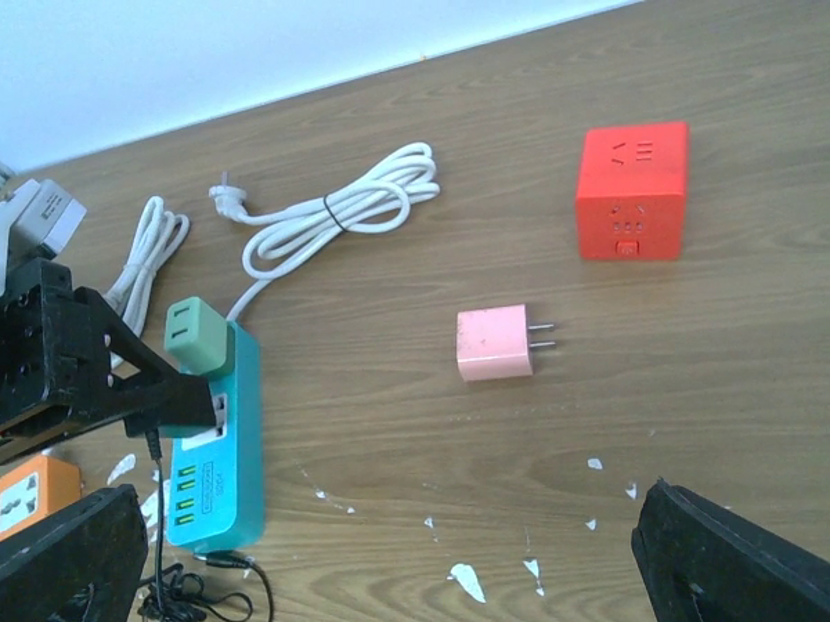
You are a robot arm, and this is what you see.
<question>Which direction, right or left from the camera's perspective, does the teal power strip travel if someone pushes it directly toward the red cube at (634, 166)?</question>
<answer>right</answer>
<question>If the plug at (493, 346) started tipping sideways toward the red cube at (634, 166), which side of the plug, right or left as the camera sees it, would need a brace?</question>
<answer>right</answer>
<question>Does nudging the teal power strip on its right side, as the camera sees it, move it farther or closer, relative to the plug?</question>
<answer>farther</answer>
